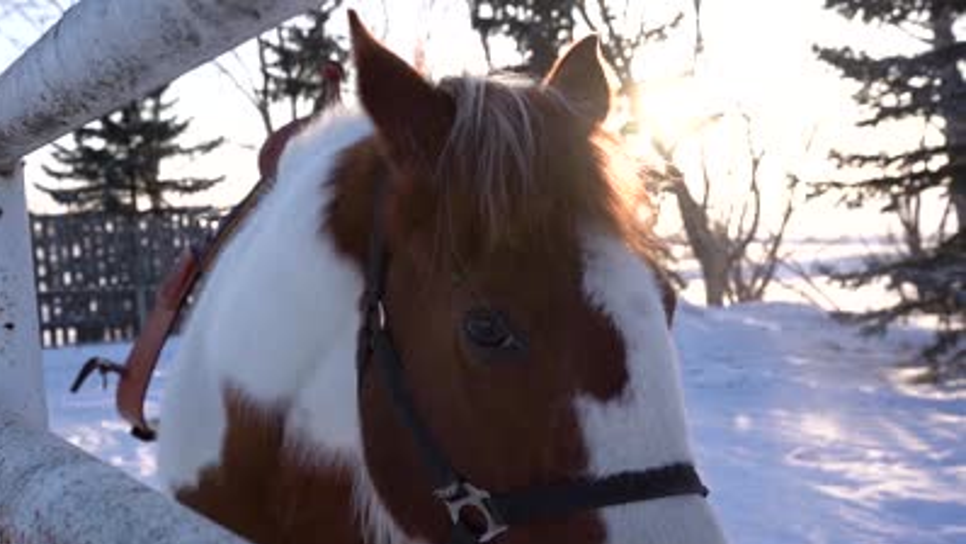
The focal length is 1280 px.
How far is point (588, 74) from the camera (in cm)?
132.8
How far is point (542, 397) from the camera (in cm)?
105.9
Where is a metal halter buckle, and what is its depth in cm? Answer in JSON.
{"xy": [479, 506], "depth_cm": 111.1}
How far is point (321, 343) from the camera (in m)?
1.30
